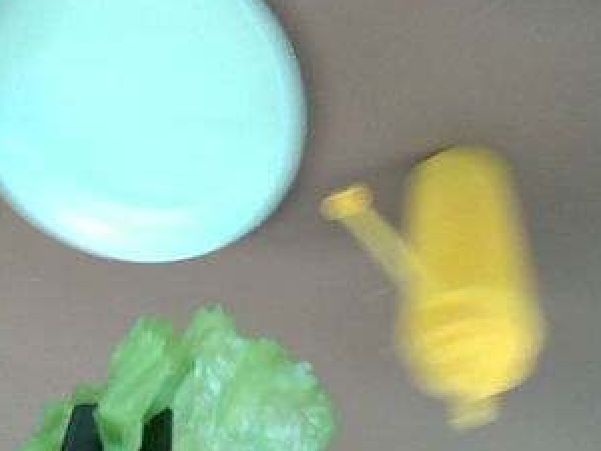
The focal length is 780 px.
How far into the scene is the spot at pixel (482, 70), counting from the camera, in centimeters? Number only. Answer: 41.1
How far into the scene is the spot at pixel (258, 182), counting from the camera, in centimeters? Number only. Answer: 44.2
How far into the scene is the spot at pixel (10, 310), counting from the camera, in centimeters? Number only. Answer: 54.4
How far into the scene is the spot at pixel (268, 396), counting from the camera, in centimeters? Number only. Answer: 16.9
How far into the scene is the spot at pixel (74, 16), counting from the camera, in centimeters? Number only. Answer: 41.7
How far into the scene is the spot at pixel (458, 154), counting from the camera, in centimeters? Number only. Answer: 42.5
